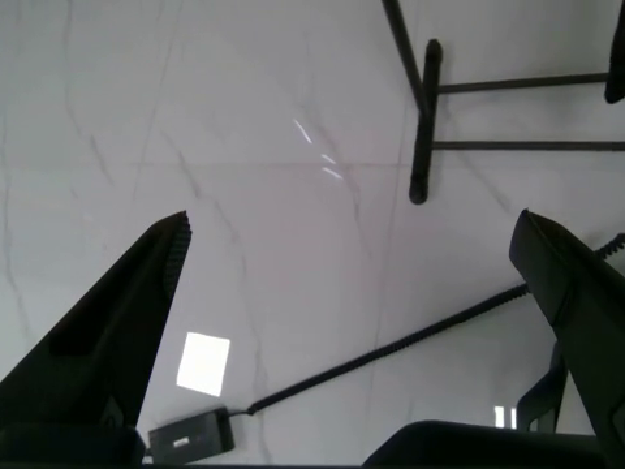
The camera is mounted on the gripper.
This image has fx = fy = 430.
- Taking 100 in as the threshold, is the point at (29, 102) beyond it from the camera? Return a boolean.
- False
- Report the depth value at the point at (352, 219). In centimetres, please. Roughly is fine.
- Approximately 102 cm.
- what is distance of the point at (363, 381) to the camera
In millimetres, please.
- Approximately 924 mm.
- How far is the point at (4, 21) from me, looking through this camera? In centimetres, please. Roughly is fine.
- Approximately 176 cm.
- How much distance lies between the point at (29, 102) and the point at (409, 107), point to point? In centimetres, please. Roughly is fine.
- Approximately 140 cm.
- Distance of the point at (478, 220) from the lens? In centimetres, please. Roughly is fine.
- Approximately 91 cm.
